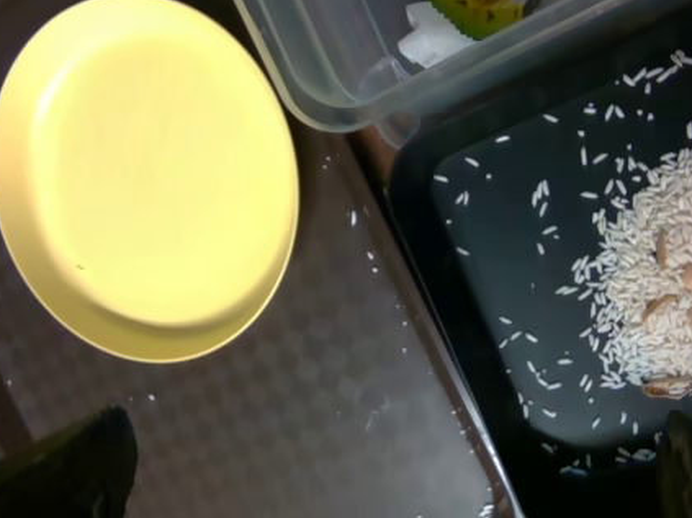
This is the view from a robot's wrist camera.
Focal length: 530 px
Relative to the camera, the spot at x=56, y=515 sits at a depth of 0.079 meters.
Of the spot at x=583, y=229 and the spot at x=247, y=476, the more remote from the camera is the spot at x=247, y=476.
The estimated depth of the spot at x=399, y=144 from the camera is 0.244 meters.
